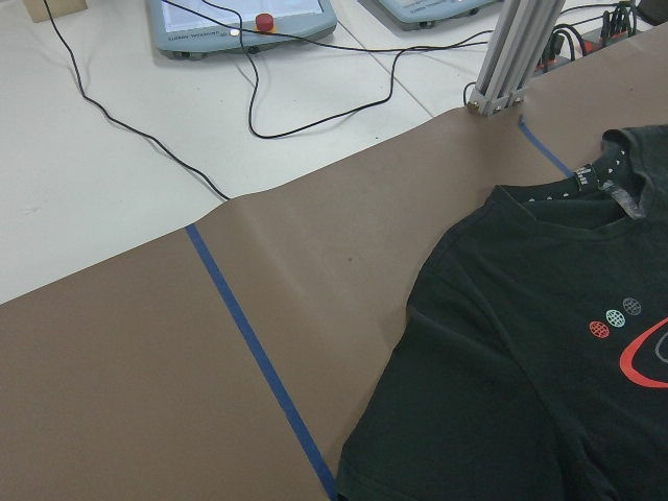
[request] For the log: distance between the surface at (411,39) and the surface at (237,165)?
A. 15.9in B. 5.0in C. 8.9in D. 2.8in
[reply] A
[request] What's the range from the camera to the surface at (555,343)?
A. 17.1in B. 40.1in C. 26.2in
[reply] A
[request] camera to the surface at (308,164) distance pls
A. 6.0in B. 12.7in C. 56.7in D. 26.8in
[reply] D
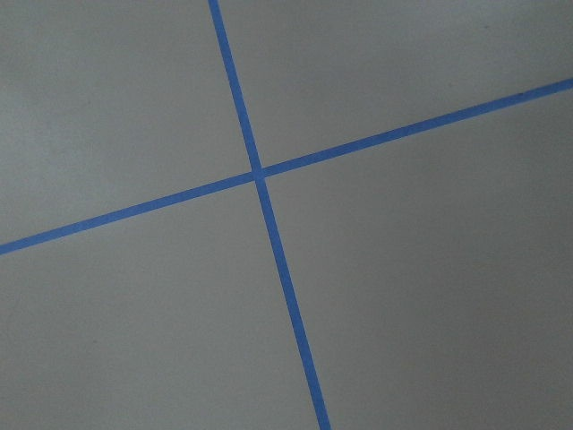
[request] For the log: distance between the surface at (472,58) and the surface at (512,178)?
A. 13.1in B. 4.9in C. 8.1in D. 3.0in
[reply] B
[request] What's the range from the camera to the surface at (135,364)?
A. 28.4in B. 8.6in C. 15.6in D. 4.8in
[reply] C
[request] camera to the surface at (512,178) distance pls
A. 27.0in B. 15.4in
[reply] B
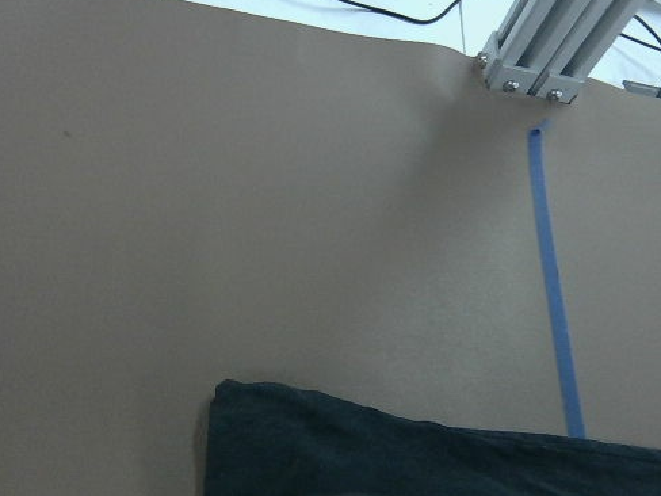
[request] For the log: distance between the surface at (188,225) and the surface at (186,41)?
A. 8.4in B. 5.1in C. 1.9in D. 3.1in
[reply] B
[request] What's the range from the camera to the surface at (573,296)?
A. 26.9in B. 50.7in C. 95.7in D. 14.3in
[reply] D
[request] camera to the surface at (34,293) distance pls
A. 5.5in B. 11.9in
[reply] B
